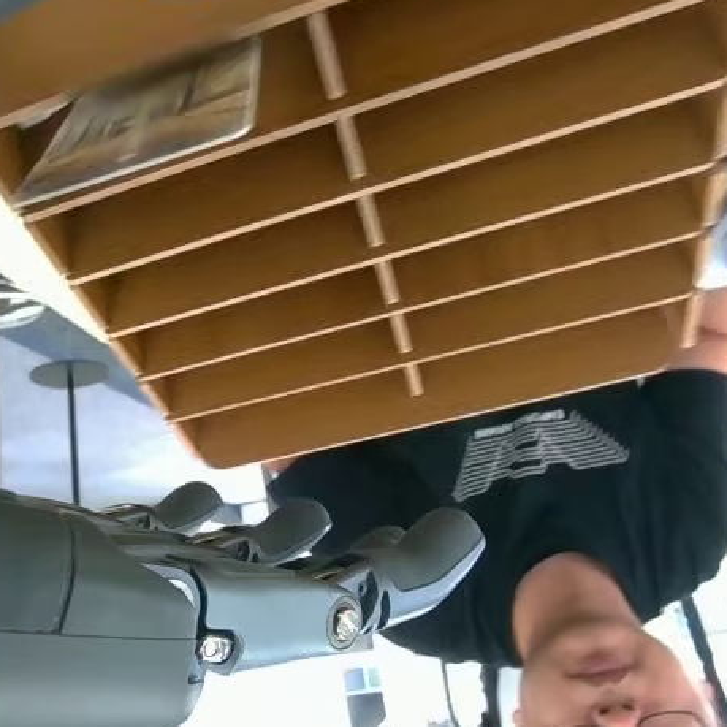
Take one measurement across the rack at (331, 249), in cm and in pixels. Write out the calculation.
True span ≈ 20.9 cm
Opposite edges: (27, 228), (708, 228)
Span in pixels = 708 − 27 = 681 px
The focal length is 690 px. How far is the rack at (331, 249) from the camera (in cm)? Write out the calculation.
Distance from the camera = focal length × true span / span in pixels = 690 × 20.9 / 681 = 21.2 cm
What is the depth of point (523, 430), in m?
0.79
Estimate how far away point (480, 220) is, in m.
0.21
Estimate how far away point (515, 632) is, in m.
0.72
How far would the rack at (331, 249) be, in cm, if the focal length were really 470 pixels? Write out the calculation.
Distance from the camera = focal length × true span / span in pixels = 470 × 20.9 / 681 = 14.4 cm
